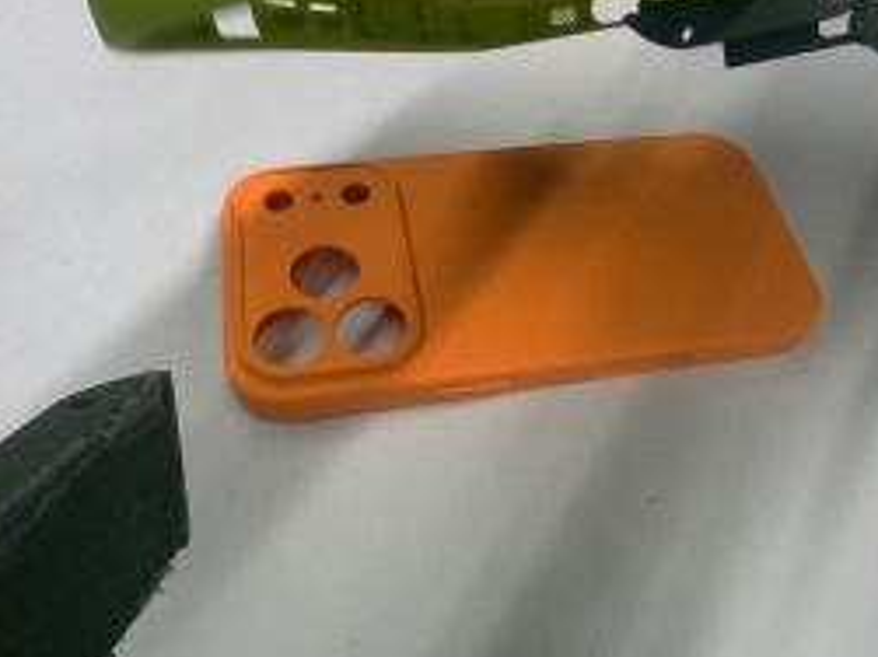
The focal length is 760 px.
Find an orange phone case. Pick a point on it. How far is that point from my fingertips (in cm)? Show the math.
Where the fingertips would meet: pixel (551, 400), depth ≈ 11.4 cm
Orange phone case: pixel (473, 270), depth ≈ 19.4 cm
Ahead = object depth - fingertip depth = 19.4 - 11.4 = 8.0 cm
Right of the fingertips ≈ -1.3 cm
Down from the fingertips ≈ -2.8 cm
Distance = sqrt(ahead^2 + right^2 + down^2) = sqrt(8.0^2 + (-1.3)^2 + (-2.8)^2) = 8.6 cm
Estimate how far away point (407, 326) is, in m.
0.18
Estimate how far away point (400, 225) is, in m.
0.20
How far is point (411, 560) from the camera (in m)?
0.17
